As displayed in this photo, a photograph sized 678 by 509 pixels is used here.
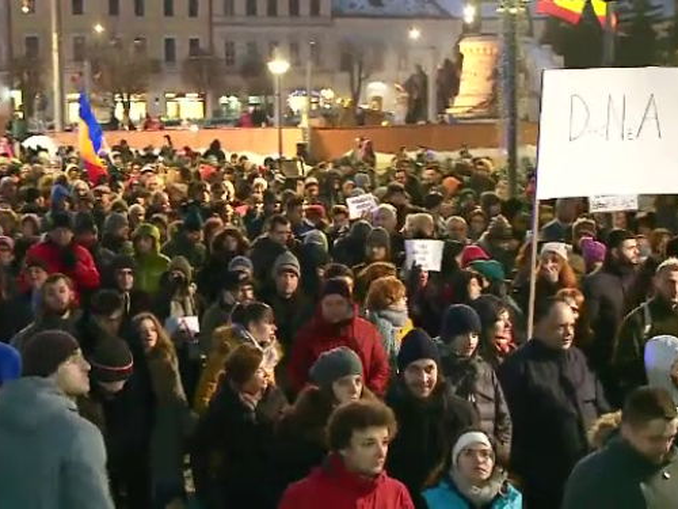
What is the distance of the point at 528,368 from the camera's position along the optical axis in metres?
6.59

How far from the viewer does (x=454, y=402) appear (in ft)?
19.9

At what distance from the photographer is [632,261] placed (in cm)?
963

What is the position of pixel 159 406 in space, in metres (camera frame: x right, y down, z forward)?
(-0.96, 0.82, 6.98)

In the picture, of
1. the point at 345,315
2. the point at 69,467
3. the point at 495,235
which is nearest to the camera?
the point at 69,467

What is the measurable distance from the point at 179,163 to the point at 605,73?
54.8ft

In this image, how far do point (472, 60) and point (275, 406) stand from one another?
77.8 ft

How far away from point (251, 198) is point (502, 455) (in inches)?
408

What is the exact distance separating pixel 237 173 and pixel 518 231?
31.1 ft

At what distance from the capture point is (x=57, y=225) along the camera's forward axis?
10.6m

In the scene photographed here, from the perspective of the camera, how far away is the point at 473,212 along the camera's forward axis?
1308 cm

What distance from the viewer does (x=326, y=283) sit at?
7773 millimetres

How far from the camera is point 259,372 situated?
240 inches

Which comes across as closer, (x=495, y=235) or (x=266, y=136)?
(x=495, y=235)

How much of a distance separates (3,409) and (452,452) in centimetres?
186

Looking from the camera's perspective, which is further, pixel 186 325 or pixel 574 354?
pixel 186 325

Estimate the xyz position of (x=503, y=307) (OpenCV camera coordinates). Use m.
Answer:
(0.94, 0.30, 7.49)

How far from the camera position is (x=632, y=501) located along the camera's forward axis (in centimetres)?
489

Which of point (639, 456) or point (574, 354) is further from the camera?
point (574, 354)

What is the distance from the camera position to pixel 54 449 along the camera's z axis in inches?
189

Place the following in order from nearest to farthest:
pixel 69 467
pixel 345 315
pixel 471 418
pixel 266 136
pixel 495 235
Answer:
pixel 69 467 < pixel 471 418 < pixel 345 315 < pixel 495 235 < pixel 266 136

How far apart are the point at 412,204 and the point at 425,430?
964 centimetres

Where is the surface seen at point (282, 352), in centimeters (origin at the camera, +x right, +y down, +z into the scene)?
(-36, 63, 842)
